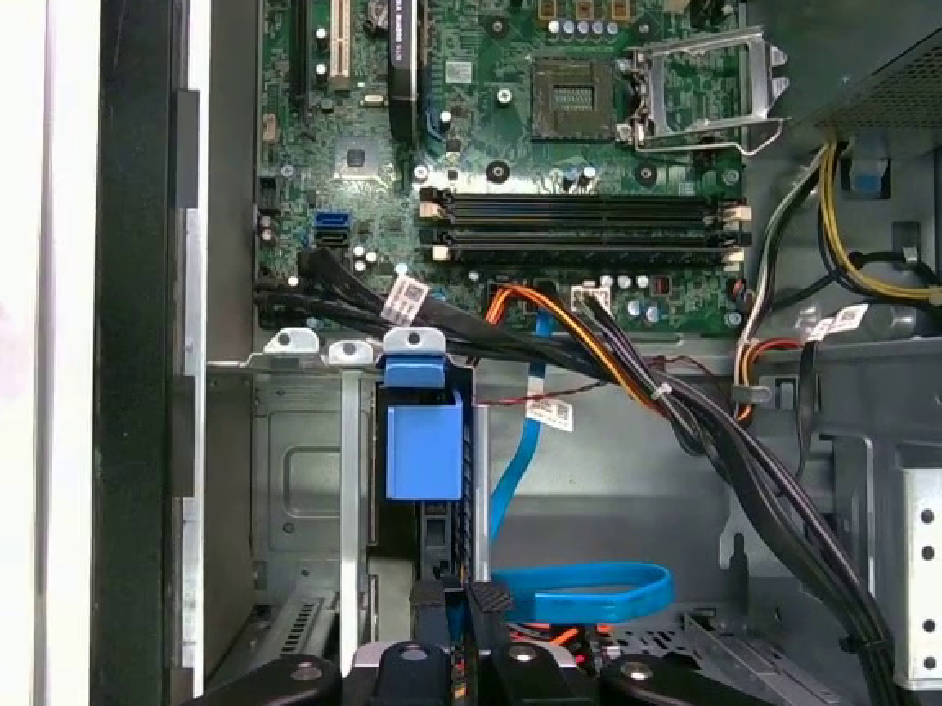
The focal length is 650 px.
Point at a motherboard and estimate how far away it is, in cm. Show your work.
Position in the image: (453, 113)
Edge pixels: (259, 148), (735, 148)
Apparent size = 735 − 259 = 476 px
True size ≈ 24.1 cm
Depth = focal length × true size / apparent size = 650 × 24.1 / 476 = 32.9 cm
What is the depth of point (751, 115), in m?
0.309
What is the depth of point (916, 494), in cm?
17.8
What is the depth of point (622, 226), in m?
0.317
